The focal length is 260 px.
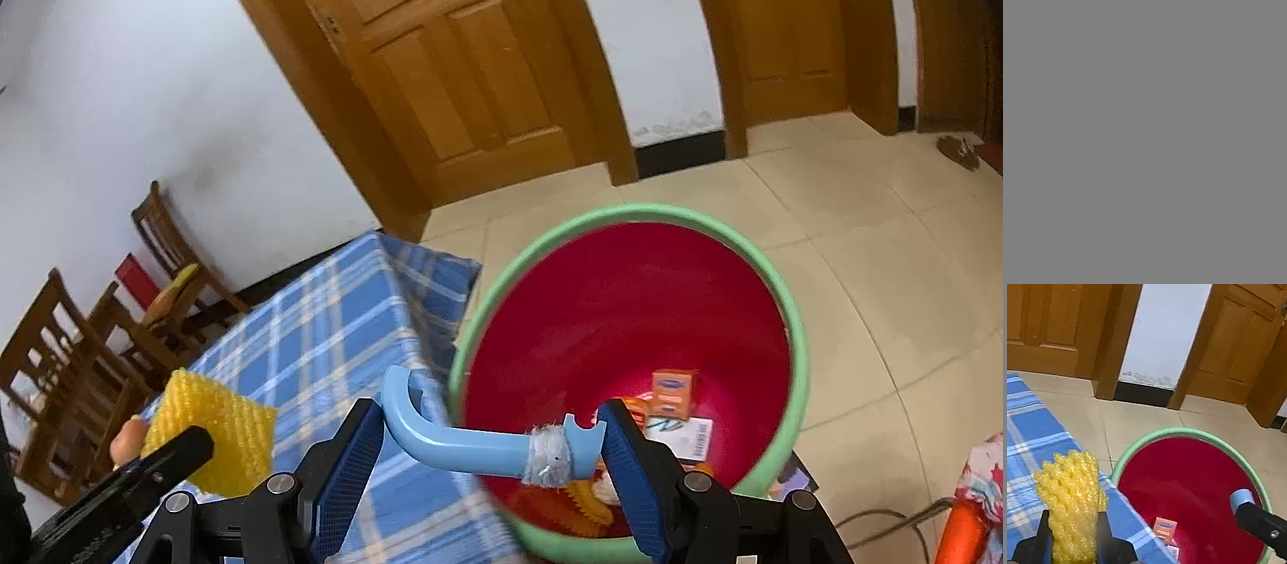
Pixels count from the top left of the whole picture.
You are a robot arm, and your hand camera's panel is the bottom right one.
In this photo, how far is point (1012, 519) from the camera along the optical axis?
0.184m

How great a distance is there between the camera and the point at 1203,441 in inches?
15.71

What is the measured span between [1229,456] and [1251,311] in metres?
1.528

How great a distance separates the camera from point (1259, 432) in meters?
1.846

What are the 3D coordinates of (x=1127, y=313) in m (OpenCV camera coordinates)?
(-0.069, -0.531, 1.176)

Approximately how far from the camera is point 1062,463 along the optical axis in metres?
0.123

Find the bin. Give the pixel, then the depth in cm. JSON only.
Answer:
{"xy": [1185, 492], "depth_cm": 46.3}

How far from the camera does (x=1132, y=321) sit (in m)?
1.205

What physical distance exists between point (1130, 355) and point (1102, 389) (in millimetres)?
245

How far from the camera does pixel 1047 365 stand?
1.442m

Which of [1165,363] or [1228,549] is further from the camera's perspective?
[1165,363]

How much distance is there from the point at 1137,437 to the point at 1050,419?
969mm

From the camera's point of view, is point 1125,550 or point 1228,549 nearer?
point 1125,550

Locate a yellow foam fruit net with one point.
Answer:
[1072,501]

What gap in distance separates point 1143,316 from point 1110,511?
45.46 inches

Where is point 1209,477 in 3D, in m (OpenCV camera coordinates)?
(0.110, 0.087, 0.429)

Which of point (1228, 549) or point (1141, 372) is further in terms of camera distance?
point (1141, 372)

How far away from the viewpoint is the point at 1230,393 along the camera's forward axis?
1.932 metres

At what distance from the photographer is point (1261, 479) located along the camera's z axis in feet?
4.517
